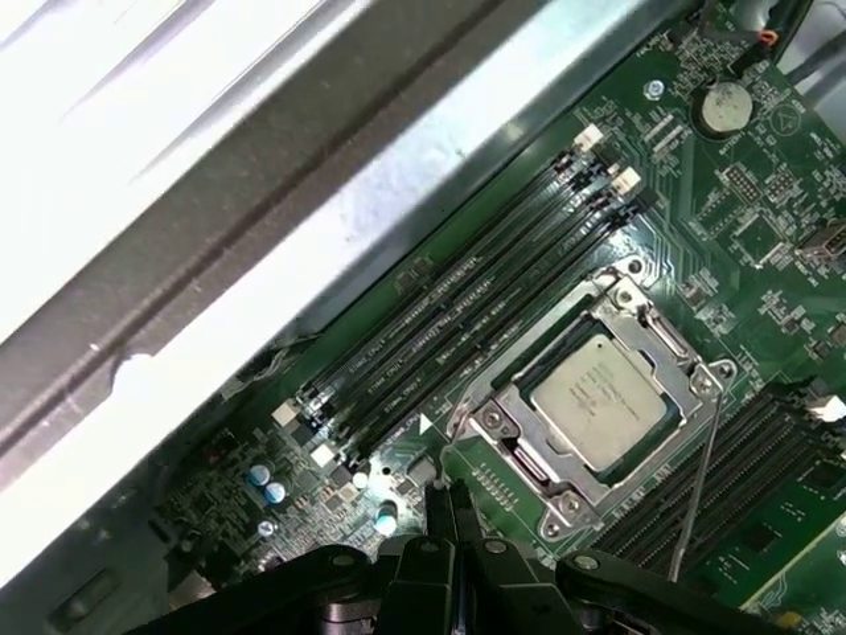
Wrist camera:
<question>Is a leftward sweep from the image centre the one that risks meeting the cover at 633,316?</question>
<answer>no</answer>
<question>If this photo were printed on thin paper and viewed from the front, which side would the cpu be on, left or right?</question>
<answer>right</answer>
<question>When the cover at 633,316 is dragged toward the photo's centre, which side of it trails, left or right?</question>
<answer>right</answer>
